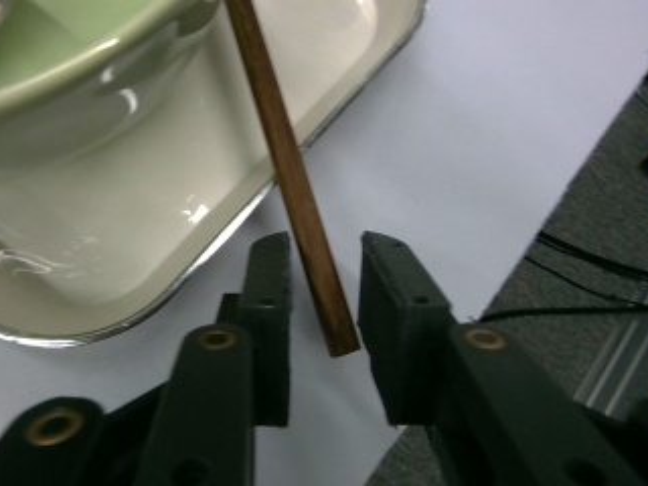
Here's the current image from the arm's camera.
> Is the gap between the camera and the white tray at (x=165, y=213) smaller than 8.3 cm? Format: JSON
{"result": false}
> Depth reading at the chopstick at (x=286, y=173) in centimetres? A rough figure will do. Format: JSON
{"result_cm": 9}
> Depth reading at the surface at (x=385, y=132) in centimetres? A rough figure will do. Format: JSON
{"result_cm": 13}
> Need to know the nearer one: the surface at (x=223, y=27) or the surface at (x=51, y=339). Format: JSON
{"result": "surface at (x=51, y=339)"}
